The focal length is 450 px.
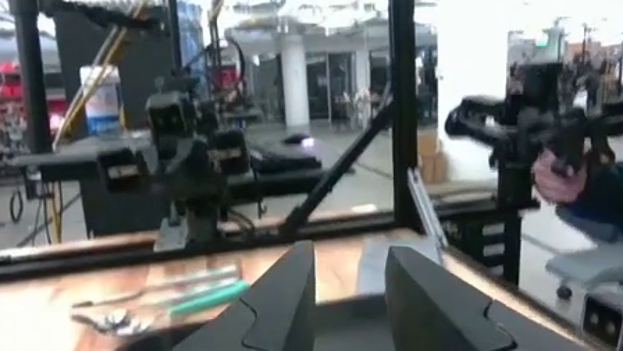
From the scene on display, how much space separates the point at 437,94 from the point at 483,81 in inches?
16.47

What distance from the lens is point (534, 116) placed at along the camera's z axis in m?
0.74

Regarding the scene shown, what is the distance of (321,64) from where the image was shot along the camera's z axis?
451.2cm

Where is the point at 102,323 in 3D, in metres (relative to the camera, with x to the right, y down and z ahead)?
(-0.253, 0.179, 0.536)

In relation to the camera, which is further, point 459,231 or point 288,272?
point 459,231

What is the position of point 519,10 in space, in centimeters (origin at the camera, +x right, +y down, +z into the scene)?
(206.8, -164.0, 448.5)

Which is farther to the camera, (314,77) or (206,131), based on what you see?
(314,77)

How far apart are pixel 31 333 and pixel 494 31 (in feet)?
13.29

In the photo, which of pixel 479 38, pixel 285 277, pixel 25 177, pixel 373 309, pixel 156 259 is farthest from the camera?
pixel 479 38

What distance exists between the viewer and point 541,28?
4.56 m

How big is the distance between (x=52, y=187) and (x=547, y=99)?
42.13 inches

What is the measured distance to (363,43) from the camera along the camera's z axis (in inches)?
184.46

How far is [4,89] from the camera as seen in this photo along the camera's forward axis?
14.621 feet

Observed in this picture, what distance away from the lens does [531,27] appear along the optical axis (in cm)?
455.4

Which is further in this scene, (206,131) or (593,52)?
(593,52)

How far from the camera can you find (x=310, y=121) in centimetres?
463.9

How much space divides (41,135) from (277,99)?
3.59m

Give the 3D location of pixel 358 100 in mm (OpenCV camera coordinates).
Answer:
(469, -750, 4573)

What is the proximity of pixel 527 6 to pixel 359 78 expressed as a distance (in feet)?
5.95

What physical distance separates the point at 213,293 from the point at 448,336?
0.56 m

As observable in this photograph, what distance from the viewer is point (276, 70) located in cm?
449.6

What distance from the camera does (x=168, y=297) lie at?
59.2 cm

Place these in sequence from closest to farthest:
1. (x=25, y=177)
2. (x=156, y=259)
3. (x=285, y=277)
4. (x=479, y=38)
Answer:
(x=285, y=277)
(x=156, y=259)
(x=25, y=177)
(x=479, y=38)
